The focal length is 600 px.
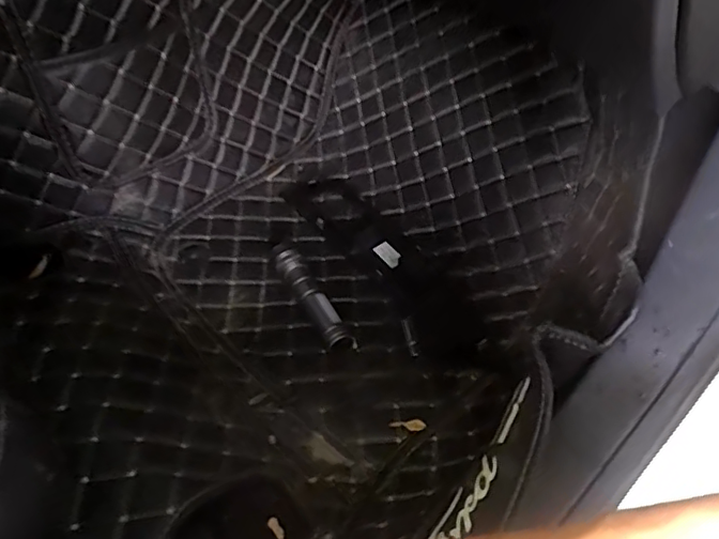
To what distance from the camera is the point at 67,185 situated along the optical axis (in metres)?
0.642

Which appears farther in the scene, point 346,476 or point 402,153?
point 402,153

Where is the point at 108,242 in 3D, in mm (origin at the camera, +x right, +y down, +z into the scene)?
(-280, -31, 686)

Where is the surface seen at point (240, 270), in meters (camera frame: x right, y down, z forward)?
(-0.142, 0.001, 0.724)

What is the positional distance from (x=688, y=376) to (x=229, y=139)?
0.606m

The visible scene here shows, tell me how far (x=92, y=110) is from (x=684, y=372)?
23.09 inches

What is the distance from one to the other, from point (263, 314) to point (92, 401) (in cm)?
20.3

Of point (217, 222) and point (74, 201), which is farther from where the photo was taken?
point (217, 222)

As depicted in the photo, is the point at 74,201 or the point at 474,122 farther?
the point at 474,122

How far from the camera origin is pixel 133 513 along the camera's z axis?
1.491 ft

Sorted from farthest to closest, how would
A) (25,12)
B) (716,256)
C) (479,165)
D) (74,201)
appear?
(479,165), (74,201), (25,12), (716,256)

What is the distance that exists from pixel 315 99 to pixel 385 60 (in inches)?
4.77

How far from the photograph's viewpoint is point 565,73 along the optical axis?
684 millimetres

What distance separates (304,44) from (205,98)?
185 mm

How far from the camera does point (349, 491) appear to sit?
522 millimetres

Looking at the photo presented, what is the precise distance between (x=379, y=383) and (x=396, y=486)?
0.375 ft

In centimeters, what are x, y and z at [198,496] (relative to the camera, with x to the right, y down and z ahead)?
(-12.4, 17.6, 47.1)

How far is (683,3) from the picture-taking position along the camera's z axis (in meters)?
0.250

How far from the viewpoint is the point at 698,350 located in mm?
445

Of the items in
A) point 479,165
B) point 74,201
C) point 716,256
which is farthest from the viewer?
point 479,165

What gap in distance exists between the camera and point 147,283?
679 millimetres

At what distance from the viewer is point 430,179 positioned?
30.60 inches

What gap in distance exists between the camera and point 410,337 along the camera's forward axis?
2.073 ft
